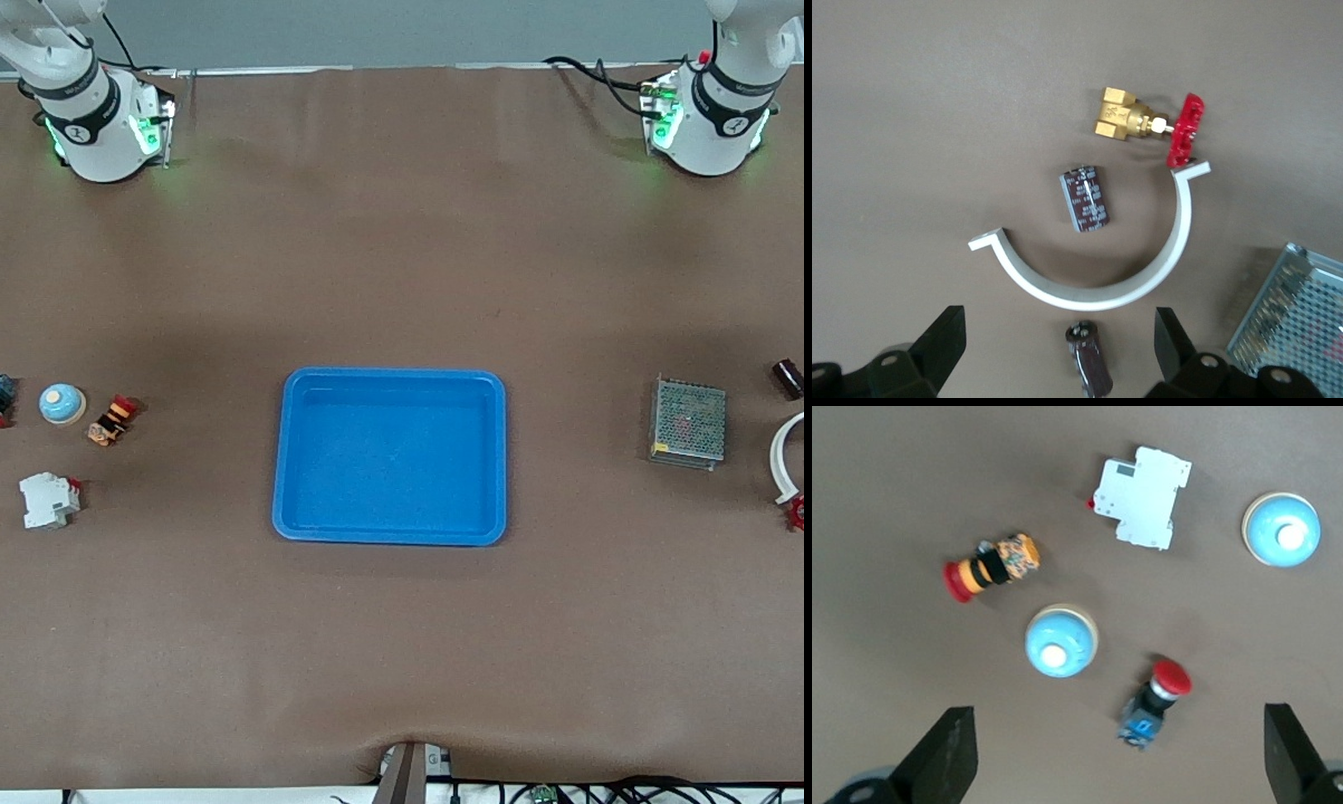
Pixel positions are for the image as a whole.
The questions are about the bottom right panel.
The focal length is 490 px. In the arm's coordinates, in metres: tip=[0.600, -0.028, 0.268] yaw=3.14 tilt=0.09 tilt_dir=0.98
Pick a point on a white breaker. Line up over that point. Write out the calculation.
White breaker: at (1143, 496)
Spot straight below the gripper: (1151, 543)
Offset right in the picture ≈ -0.005 m
Offset up in the picture ≈ 0.046 m
Picture right, in the arm's axes = (cos(yaw), sin(yaw)) = (cos(3.14), sin(3.14)) = (-1.000, 0.002)
Picture up, in the arm's axes = (-sin(yaw), cos(yaw)) = (-0.002, -1.000)
Move = offset right × picture right + offset up × picture up = -0.005 × (-1.000, 0.002) + 0.046 × (-0.002, -1.000) = (0.005, -0.046) m
Goal = tip + move = (0.600, -0.028) + (0.005, -0.046) = (0.605, -0.074) m
Length of the move = √(0.005² + (-0.046)²) = 0.046 m
Lined up before the move (within 0.02 m)? 0.046 ≥ 0.02, so no
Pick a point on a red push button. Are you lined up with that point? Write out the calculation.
Red push button: at (1156, 703)
Spot straight below the gripper: (1151, 543)
Offset right in the picture ≈ 0.003 m
Offset up in the picture ≈ -0.136 m
Picture right, in the arm's axes = (cos(yaw), sin(yaw)) = (cos(3.14), sin(3.14)) = (-1.000, 0.002)
Picture up, in the arm's axes = (-sin(yaw), cos(yaw)) = (-0.002, -1.000)
Move = offset right × picture right + offset up × picture up = 0.003 × (-1.000, 0.002) + (-0.136) × (-0.002, -1.000) = (-0.003, 0.136) m
Goal = tip + move = (0.600, -0.028) + (-0.003, 0.136) = (0.597, 0.108) m
Length of the move = √((-0.003)² + 0.136²) = 0.136 m
Lined up (within 0.02 m)? 0.136 ≥ 0.02, so no
